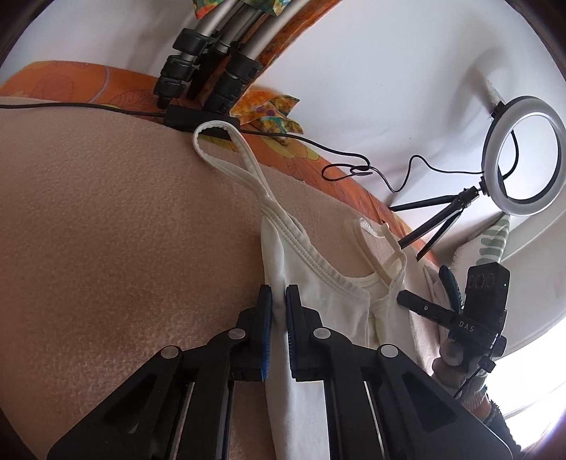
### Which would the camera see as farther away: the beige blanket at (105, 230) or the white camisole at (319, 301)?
The white camisole is the more distant one.

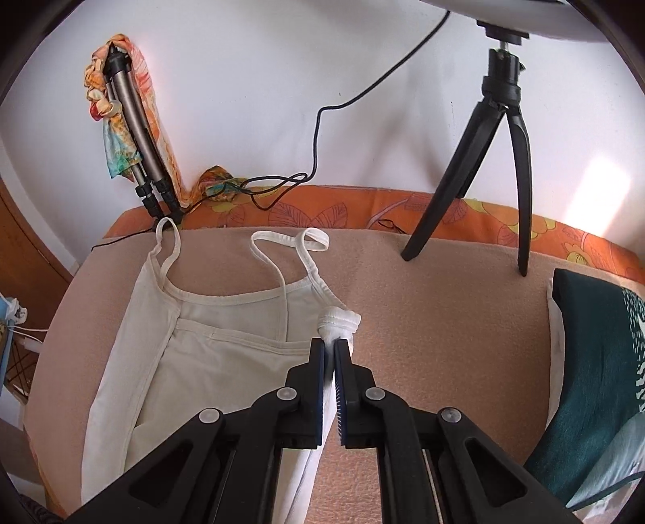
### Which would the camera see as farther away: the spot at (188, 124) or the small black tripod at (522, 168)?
The spot at (188, 124) is the more distant one.

